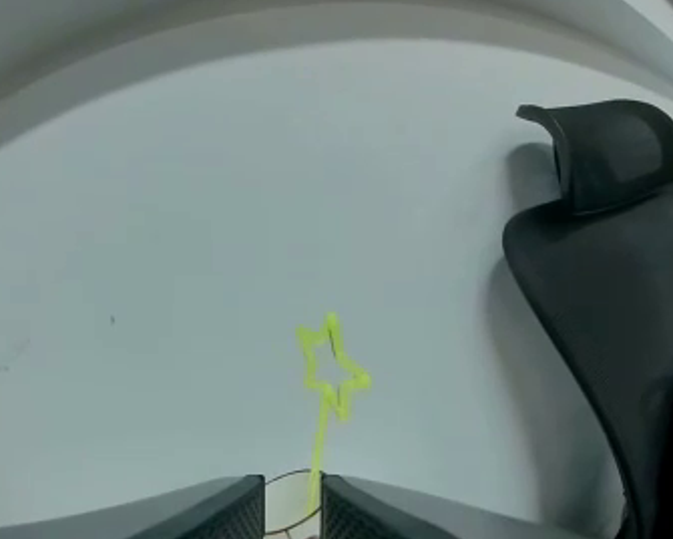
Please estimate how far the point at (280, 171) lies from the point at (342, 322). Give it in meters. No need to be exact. roughly 0.18 m
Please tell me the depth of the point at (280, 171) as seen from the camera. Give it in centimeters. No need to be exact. Around 34 cm.
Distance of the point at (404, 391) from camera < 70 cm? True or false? true
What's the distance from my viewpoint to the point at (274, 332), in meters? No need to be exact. Approximately 0.30 m.
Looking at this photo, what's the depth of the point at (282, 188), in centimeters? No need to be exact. I'd estimate 33 cm.
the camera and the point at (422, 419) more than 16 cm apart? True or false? true
